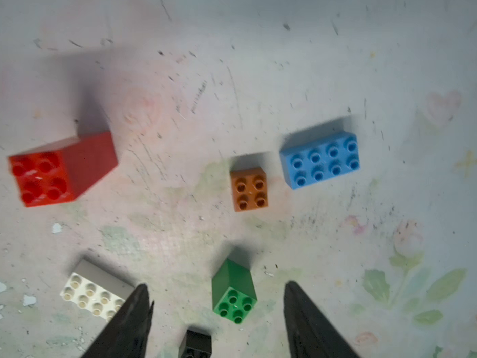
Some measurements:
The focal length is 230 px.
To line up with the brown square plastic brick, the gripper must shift right.
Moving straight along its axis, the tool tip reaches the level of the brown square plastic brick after 12 cm.
